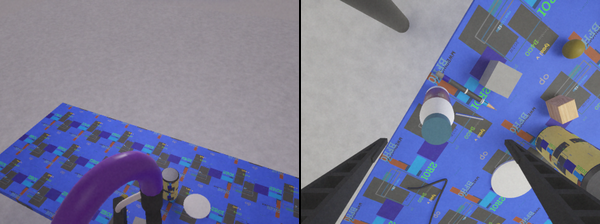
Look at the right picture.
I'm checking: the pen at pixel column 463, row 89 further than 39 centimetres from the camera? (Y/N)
N
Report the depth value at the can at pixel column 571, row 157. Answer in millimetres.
248 millimetres
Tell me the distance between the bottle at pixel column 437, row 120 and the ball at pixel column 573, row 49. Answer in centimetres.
24.4 centimetres
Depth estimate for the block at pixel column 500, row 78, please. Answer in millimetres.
249 millimetres
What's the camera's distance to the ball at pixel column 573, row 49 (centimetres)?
25.7 centimetres
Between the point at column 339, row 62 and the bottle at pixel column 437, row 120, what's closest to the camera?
the bottle at pixel column 437, row 120
